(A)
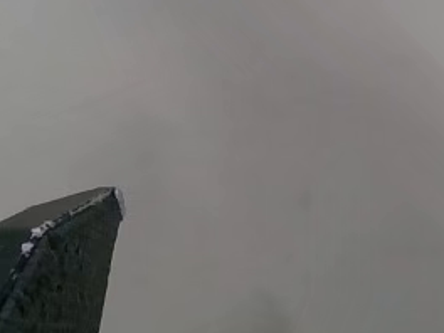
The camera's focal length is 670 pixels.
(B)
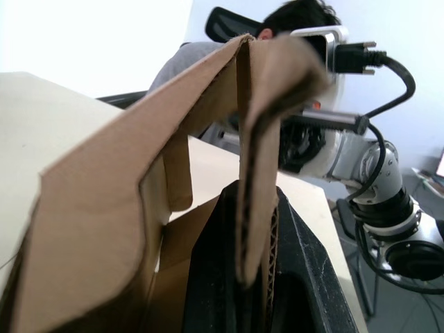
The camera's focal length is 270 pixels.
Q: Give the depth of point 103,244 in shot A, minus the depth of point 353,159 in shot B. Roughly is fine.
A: -0.17 metres
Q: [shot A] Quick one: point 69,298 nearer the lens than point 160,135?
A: Yep
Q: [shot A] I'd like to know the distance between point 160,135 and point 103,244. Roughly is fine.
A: 0.06 metres
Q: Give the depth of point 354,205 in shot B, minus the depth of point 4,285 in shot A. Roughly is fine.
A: 0.25 metres
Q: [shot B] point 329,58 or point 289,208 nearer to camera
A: Point 289,208
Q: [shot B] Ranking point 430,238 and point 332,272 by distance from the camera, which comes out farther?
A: Point 430,238
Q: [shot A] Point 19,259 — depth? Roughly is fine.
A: 0.07 metres
